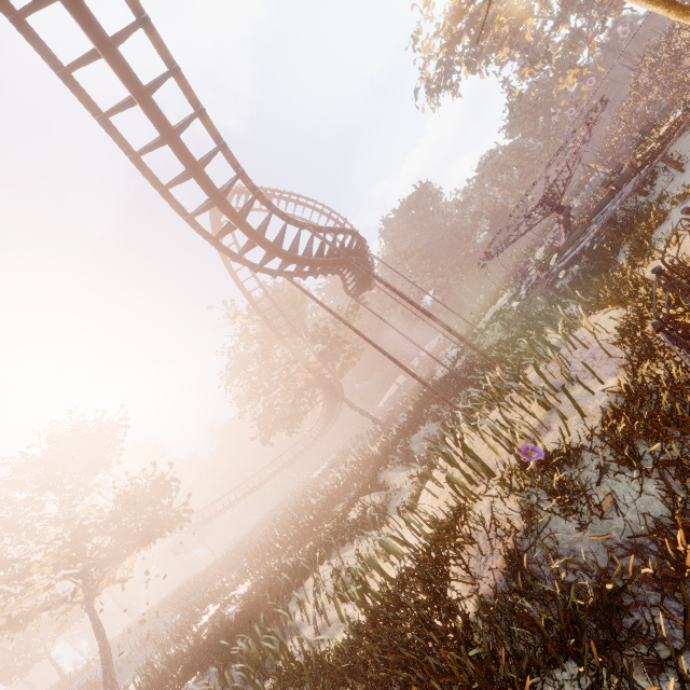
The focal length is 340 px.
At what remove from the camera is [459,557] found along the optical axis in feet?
17.0

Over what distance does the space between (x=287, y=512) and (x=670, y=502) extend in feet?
106

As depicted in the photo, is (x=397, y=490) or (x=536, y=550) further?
(x=397, y=490)

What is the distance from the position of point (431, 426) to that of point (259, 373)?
17.2m

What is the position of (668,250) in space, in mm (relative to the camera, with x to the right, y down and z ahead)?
(8312, -2420, 8852)

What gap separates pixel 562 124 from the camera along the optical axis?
194 ft

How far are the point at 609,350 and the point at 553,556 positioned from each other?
5.84m

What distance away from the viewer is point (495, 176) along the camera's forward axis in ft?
256

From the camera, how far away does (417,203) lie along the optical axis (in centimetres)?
7294

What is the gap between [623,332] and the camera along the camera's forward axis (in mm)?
7523

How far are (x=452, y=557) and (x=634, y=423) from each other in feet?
11.5

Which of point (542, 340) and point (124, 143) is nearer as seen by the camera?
point (124, 143)

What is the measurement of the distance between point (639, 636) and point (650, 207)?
48.8ft

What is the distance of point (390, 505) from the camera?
15.6 metres

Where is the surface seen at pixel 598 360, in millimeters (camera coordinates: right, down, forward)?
(5928, 365, 8055)

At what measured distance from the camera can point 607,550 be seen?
3.88 m

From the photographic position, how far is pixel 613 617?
326 cm

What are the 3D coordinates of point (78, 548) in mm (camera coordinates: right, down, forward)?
(-13426, 10226, 17359)

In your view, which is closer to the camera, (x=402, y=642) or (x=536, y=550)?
(x=536, y=550)

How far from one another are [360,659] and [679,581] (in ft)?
16.9

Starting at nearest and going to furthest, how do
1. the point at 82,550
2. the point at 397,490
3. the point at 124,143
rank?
1. the point at 124,143
2. the point at 397,490
3. the point at 82,550

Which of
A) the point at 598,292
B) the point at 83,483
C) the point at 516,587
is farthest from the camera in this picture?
the point at 83,483

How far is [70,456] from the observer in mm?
20234
